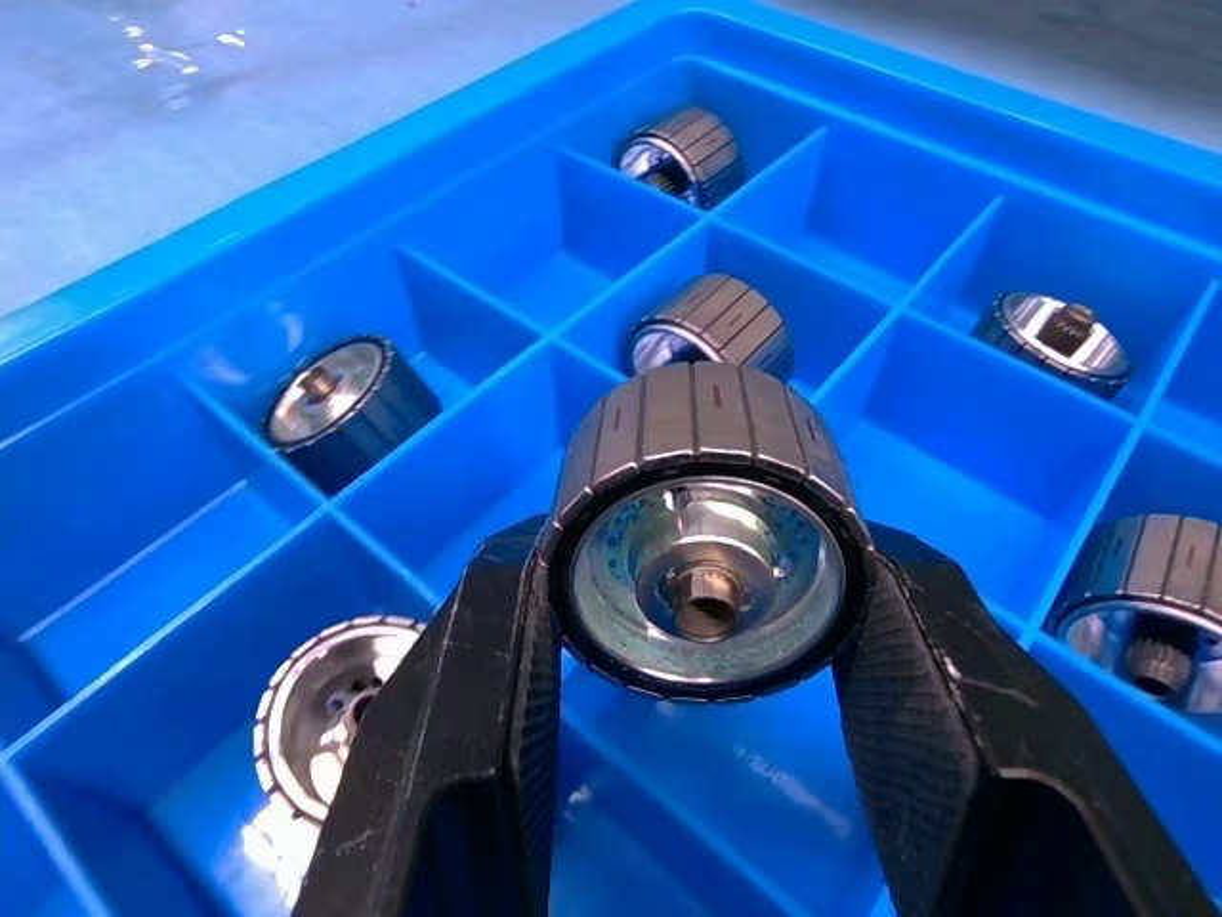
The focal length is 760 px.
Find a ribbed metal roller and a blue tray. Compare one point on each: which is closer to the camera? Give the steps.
Ribbed metal roller: pixel (707, 543), depth ≈ 7.9 cm
Blue tray: pixel (478, 234), depth ≈ 19.0 cm
Depths: 7.9 < 19.0
Closer: ribbed metal roller
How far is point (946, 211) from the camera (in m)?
0.19
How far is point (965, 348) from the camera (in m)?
0.15
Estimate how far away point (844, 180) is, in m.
0.21
